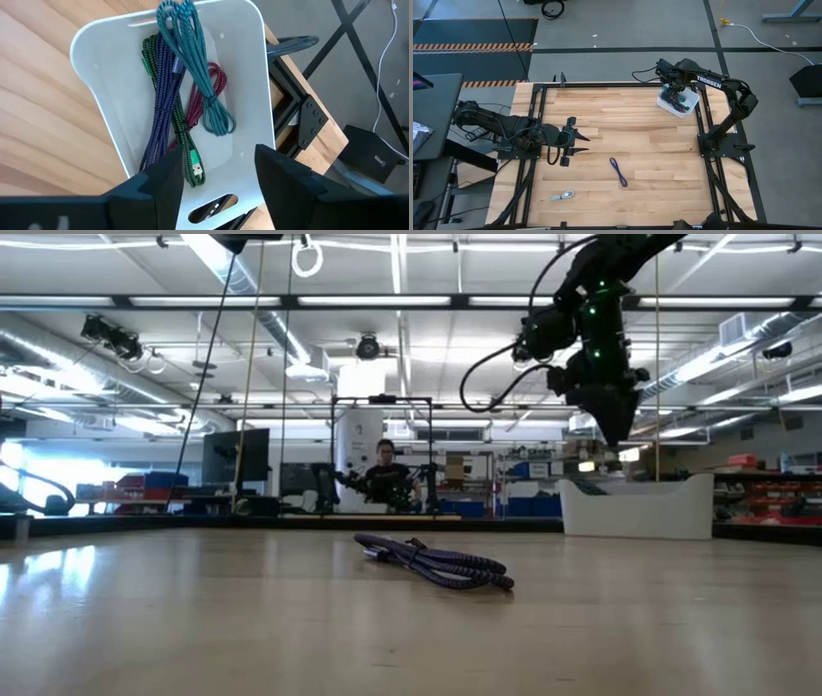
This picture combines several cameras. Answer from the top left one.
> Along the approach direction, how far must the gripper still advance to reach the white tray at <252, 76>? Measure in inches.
roughly 4.2 in
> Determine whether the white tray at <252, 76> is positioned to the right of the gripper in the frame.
yes
